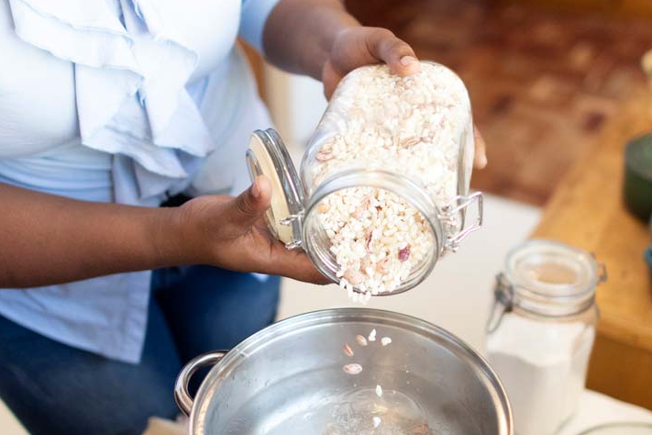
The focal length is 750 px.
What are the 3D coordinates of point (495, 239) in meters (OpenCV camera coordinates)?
(0.47, 0.06, 2.03)

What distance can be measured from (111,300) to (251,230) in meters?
0.33

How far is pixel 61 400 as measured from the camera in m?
0.91

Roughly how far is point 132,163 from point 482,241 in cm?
135

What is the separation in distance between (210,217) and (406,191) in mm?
179

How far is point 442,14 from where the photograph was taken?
12.0 feet

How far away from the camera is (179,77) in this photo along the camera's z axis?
783mm

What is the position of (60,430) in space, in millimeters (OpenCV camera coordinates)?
(-330, 266, 930)

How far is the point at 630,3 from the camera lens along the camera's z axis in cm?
359

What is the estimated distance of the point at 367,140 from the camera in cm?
61

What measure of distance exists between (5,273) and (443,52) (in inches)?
110

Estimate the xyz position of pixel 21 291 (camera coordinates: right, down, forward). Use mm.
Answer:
(-353, 87, 882)

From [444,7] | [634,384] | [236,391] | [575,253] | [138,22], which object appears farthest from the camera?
[444,7]

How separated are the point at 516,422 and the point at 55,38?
0.63 metres

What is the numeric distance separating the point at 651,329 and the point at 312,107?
147cm

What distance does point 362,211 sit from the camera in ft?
1.97

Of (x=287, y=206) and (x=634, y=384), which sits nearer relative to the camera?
(x=287, y=206)

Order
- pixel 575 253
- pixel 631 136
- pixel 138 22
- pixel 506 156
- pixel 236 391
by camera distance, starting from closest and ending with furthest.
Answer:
1. pixel 236 391
2. pixel 138 22
3. pixel 575 253
4. pixel 631 136
5. pixel 506 156

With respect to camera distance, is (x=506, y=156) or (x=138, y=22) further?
(x=506, y=156)

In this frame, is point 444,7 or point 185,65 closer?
point 185,65

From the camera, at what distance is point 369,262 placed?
0.61 metres

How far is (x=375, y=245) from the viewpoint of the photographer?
603mm

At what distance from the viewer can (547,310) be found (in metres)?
0.84
